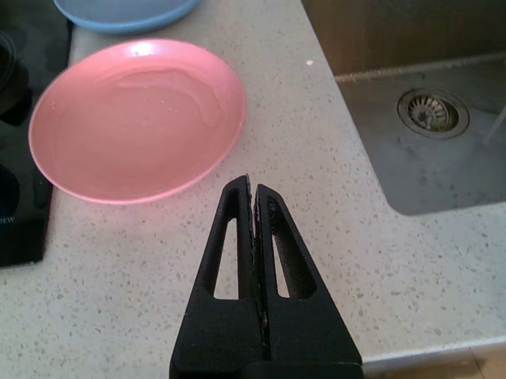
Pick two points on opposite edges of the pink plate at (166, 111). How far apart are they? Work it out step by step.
Actual size ~ 19.9 cm
Opposite edges: (33, 156), (241, 87)
Apparent size = sqrt((241 - 33)**2 + (156 - 87)**2) = 219 px
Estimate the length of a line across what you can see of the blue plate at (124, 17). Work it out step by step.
Actual size ~ 13.8 cm
Opposite edges: (66, 17), (182, 17)
Apparent size = 182 - 66 = 116 px
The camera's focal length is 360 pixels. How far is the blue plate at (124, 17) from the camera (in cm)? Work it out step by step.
Depth = focal length * actual size / apparent size = 360 * 13.8 / 116 = 42.8 cm
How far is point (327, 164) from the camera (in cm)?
31.7
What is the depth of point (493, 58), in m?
0.643
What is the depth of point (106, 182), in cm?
32.0
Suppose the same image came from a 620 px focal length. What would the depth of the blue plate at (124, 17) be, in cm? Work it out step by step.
Depth = focal length * actual size / apparent size = 620 * 13.8 / 116 = 73.8 cm
